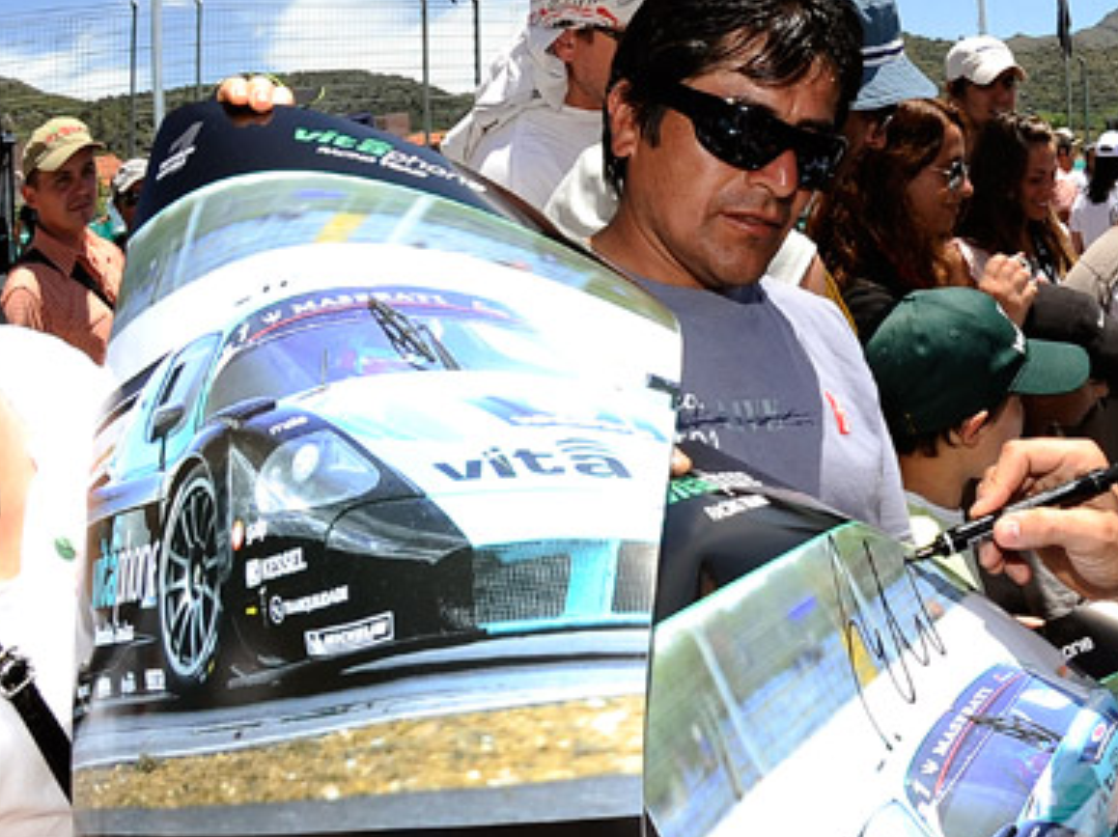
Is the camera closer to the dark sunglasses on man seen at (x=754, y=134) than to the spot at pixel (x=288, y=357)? no
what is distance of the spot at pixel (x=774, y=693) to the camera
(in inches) ~34.6 in
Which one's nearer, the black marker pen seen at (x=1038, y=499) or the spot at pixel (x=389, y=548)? the spot at pixel (x=389, y=548)
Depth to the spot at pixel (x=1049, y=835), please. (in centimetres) ~93.0 cm
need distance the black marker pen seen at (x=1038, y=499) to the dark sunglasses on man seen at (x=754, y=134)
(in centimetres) ~49.8 cm
